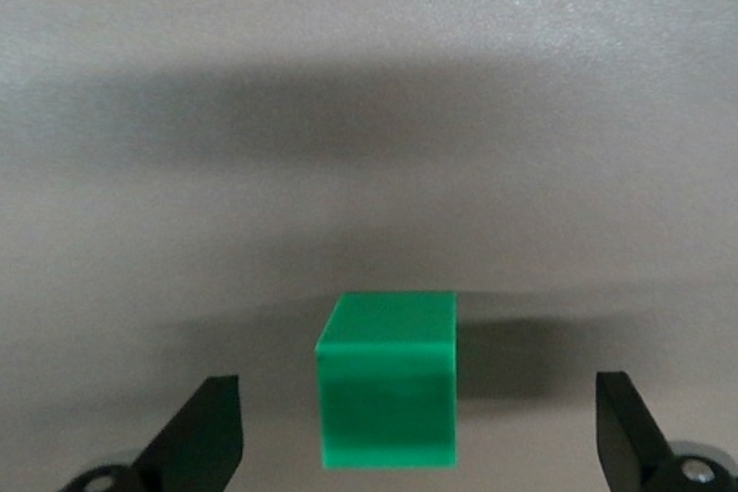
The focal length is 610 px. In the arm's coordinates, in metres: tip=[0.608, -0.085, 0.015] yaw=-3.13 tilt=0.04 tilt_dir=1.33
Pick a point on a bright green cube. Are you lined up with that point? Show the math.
Bright green cube: pixel (386, 342)
Spot straight below the gripper: (419, 384)
Offset right in the picture ≈ -0.007 m
Offset up in the picture ≈ 0.018 m
Picture right, in the arm's axes = (cos(yaw), sin(yaw)) = (cos(-3.13), sin(-3.13)) = (-1.000, -0.012)
Picture up, in the arm's axes = (-sin(yaw), cos(yaw)) = (0.012, -1.000)
Move = offset right × picture right + offset up × picture up = -0.007 × (-1.000, -0.012) + 0.018 × (0.012, -1.000) = (0.007, -0.018) m
Goal = tip + move = (0.608, -0.085) + (0.007, -0.018) = (0.615, -0.103) m
Length of the move = √(0.007² + (-0.018)²) = 0.019 m
Lined up (within 0.02 m)? 0.019 < 0.02, so yes
